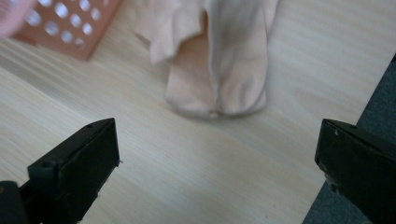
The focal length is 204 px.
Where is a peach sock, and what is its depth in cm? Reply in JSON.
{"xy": [219, 60], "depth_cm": 17.2}
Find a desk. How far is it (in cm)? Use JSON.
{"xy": [187, 177], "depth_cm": 18.5}
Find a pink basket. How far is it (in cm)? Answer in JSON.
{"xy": [70, 25], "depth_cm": 16.0}
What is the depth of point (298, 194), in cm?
17.3
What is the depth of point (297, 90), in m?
0.177
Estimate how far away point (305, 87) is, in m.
0.177
